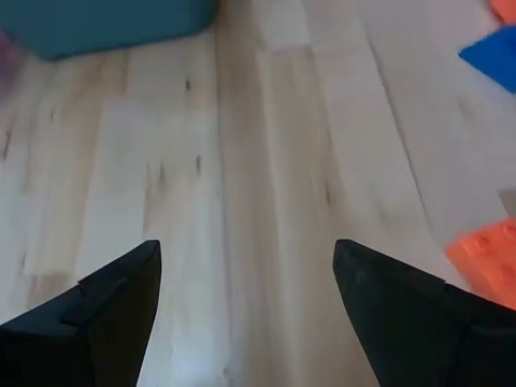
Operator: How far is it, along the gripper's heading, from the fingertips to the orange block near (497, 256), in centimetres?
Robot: 5.6 cm more.
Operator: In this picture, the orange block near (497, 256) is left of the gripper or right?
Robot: Confirmed: right.
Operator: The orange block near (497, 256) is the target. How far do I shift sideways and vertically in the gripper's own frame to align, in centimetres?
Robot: Move 13.1 cm right and 3.1 cm down.
